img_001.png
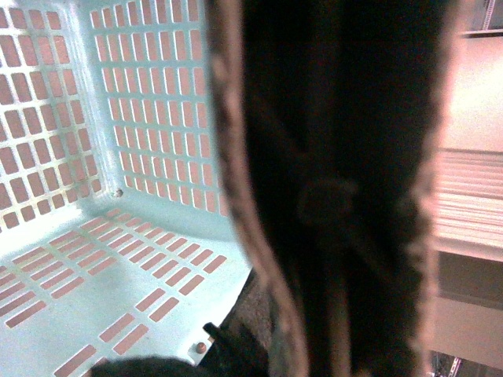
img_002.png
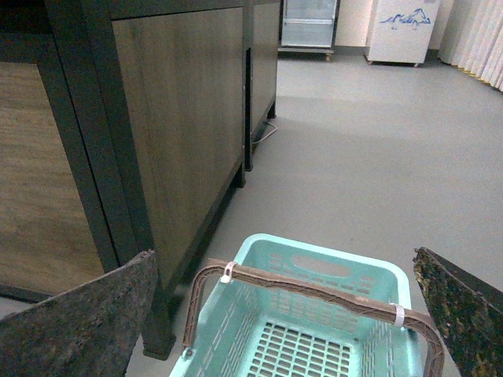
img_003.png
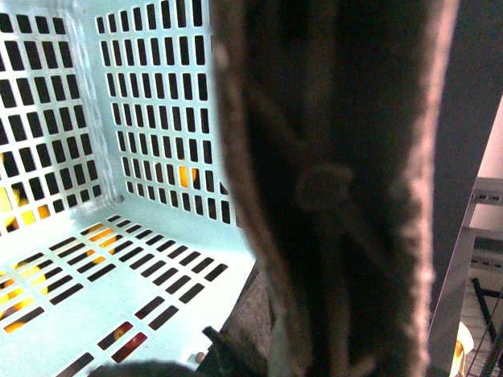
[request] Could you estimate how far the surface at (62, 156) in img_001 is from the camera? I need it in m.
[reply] 0.285
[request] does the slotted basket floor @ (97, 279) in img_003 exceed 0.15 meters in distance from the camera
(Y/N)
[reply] Y
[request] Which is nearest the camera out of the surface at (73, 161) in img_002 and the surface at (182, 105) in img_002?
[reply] surface at (73, 161) in img_002
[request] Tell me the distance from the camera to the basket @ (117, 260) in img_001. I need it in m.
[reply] 0.260
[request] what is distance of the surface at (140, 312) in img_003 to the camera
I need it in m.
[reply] 0.231
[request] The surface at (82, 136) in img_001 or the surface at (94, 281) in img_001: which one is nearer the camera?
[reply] surface at (94, 281) in img_001
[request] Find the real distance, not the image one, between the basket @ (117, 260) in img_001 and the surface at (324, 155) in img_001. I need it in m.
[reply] 0.234
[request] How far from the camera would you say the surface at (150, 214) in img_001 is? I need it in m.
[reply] 0.304
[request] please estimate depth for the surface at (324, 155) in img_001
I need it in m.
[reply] 0.075
